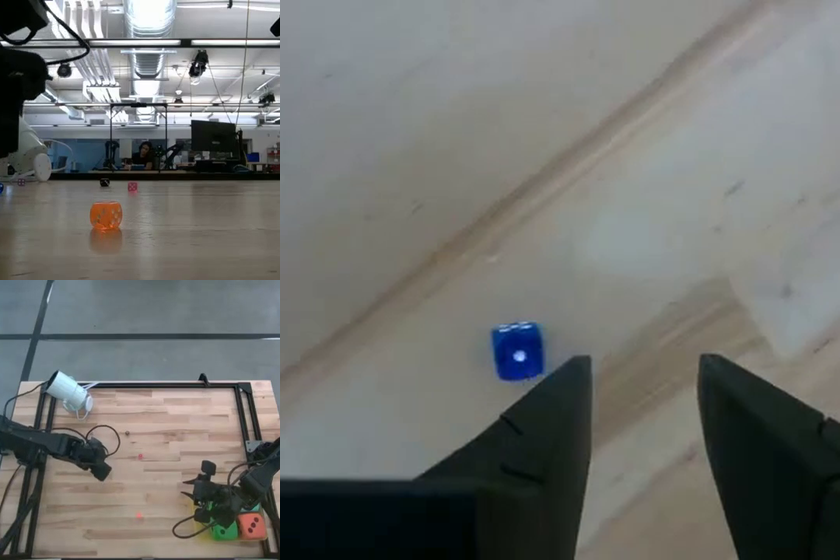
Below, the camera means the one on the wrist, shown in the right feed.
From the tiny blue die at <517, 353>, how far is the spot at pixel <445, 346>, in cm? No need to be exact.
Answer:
about 2 cm
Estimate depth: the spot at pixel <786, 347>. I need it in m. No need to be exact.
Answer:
about 0.17 m
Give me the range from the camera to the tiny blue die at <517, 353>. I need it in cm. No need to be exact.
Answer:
about 14 cm
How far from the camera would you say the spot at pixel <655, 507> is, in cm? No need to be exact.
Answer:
about 17 cm
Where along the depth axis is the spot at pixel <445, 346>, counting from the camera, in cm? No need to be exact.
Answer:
about 15 cm
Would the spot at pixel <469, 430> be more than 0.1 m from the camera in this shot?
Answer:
yes
